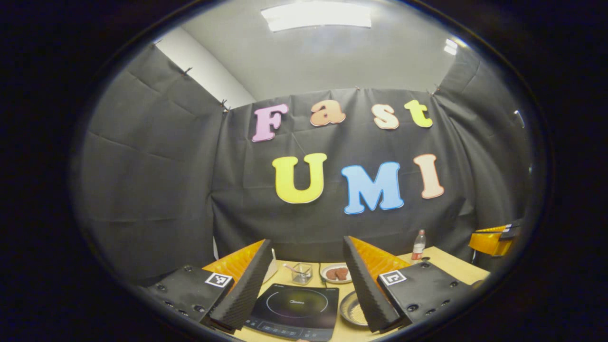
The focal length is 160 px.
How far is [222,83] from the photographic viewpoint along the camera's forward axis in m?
1.765

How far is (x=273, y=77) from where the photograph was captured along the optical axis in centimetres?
222.8

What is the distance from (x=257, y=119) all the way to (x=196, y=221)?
1004 mm

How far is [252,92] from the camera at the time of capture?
8.572ft

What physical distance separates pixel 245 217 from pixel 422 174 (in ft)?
3.948

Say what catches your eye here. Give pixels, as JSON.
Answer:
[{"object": "pot", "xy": [352, 311]}, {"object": "cooktop", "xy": [294, 306]}]

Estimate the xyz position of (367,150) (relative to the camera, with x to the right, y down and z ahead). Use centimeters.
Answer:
(39.9, -16.6, 88.9)

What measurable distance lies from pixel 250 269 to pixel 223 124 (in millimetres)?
1459

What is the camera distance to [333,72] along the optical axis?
198.0 centimetres

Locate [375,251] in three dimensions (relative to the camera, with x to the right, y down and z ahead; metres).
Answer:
(0.061, 0.076, 0.103)

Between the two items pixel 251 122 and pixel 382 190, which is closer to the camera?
pixel 382 190

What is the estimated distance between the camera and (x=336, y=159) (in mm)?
917

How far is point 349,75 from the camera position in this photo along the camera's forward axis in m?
1.948

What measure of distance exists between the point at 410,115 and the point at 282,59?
7.187 ft

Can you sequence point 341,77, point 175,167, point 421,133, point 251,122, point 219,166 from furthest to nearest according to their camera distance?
point 341,77 → point 251,122 → point 219,166 → point 421,133 → point 175,167

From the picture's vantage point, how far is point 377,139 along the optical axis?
89.3 centimetres

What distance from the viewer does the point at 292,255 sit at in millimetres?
844

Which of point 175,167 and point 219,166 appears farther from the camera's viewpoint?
point 219,166
